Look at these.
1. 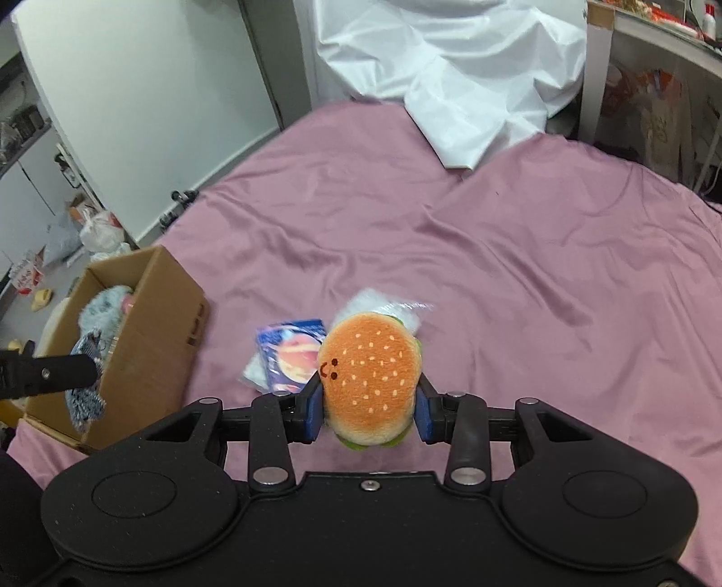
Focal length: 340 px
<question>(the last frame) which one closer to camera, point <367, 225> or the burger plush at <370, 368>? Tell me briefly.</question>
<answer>the burger plush at <370, 368></answer>
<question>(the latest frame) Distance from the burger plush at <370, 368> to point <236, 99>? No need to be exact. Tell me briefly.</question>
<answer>About 159 centimetres apart.</answer>
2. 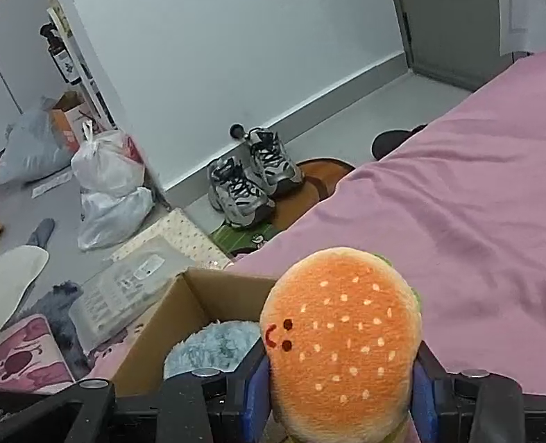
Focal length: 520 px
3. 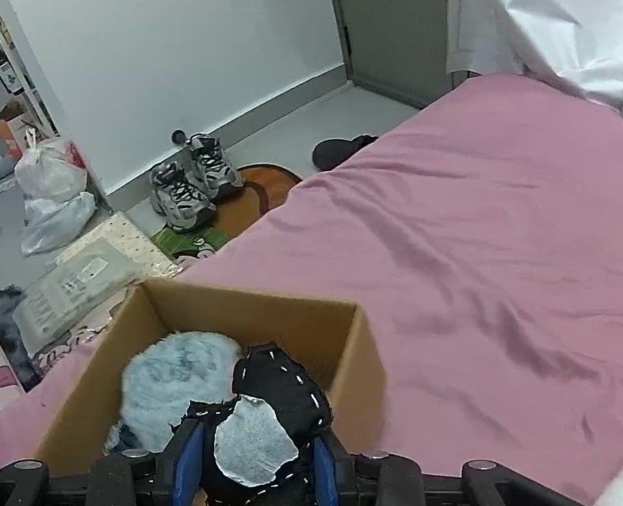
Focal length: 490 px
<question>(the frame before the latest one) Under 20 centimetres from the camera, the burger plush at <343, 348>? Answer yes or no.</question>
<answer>yes</answer>
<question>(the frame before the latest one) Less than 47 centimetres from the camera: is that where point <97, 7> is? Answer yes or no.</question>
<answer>no</answer>
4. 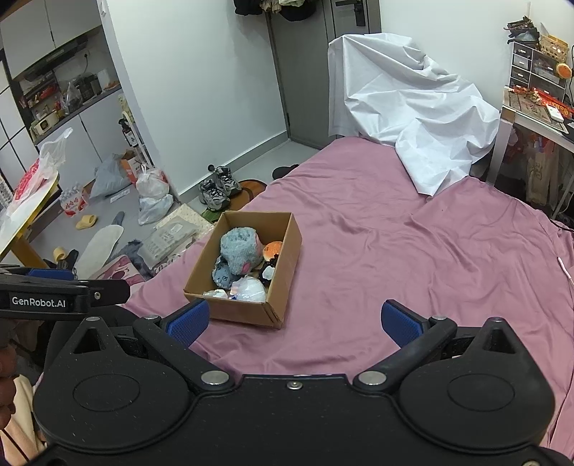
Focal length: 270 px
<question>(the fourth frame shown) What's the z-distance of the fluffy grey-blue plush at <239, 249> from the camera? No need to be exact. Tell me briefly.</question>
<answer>About 49 centimetres.</answer>
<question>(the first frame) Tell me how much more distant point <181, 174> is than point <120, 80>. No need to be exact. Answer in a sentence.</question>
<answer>It's 43 centimetres deeper.</answer>
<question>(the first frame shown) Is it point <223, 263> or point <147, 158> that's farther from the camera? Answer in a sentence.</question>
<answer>Point <147, 158> lies farther out.</answer>
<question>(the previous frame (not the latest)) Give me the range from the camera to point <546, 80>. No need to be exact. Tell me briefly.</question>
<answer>Maybe 56 centimetres.</answer>
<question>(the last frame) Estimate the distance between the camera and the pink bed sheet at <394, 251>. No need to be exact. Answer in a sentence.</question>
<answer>The depth is 50 centimetres.</answer>
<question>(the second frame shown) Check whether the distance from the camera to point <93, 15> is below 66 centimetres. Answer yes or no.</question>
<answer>no</answer>
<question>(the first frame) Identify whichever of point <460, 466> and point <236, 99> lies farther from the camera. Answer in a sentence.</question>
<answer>Point <236, 99> is the more distant one.</answer>
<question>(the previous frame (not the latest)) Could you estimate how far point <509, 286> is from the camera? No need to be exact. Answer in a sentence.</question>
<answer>Its depth is about 35 centimetres.</answer>
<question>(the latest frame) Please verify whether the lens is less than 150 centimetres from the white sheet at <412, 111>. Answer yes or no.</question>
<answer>yes</answer>
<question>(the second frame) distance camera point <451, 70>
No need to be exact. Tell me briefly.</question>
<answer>149 centimetres, roughly.</answer>
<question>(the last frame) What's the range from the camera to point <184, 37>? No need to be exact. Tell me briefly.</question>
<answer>102 centimetres.</answer>
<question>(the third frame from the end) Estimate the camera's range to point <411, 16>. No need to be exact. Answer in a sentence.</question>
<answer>The depth is 151 centimetres.</answer>
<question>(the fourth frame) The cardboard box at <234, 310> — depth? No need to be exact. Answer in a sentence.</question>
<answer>I'd estimate 40 centimetres.</answer>
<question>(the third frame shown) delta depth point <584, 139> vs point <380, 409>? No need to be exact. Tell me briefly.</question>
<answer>Around 18 centimetres, I think.</answer>
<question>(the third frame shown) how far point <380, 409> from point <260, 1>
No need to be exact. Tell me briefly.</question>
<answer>Just about 134 centimetres.</answer>
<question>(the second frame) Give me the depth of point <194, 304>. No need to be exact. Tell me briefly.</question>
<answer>35 centimetres, roughly.</answer>
